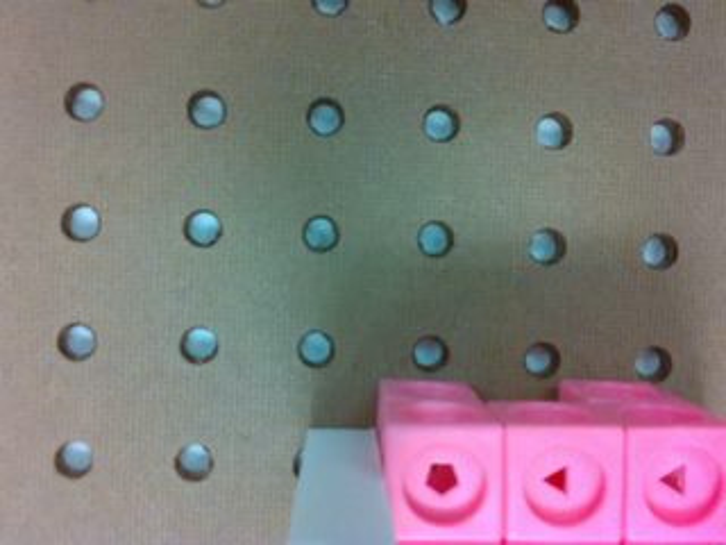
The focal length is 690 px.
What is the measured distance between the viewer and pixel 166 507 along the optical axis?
15.1 cm

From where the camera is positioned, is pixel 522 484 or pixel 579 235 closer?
pixel 522 484

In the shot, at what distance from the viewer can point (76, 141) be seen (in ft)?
0.48

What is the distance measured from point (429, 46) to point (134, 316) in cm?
8.6

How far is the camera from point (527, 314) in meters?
0.15

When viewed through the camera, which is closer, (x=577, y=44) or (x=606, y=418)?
(x=606, y=418)

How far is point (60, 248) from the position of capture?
148mm

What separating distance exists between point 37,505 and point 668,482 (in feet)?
0.42

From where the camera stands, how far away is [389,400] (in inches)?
5.36

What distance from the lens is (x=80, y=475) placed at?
5.93 inches

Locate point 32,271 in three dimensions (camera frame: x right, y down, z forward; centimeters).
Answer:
(-7.0, 0.0, 14.8)

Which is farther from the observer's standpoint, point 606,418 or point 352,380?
point 352,380

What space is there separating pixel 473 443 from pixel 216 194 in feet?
0.24

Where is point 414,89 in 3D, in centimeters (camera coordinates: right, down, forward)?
(1.1, -3.9, 15.2)

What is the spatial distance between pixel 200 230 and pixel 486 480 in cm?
7.9

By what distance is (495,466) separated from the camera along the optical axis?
0.401 feet

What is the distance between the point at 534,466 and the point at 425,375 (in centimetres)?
3.7

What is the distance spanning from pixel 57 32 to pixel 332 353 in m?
0.09

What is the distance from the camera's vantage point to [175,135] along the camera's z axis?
0.489ft

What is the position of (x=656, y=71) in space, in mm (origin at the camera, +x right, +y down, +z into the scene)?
(65, -44, 155)

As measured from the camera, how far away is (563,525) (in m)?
0.12
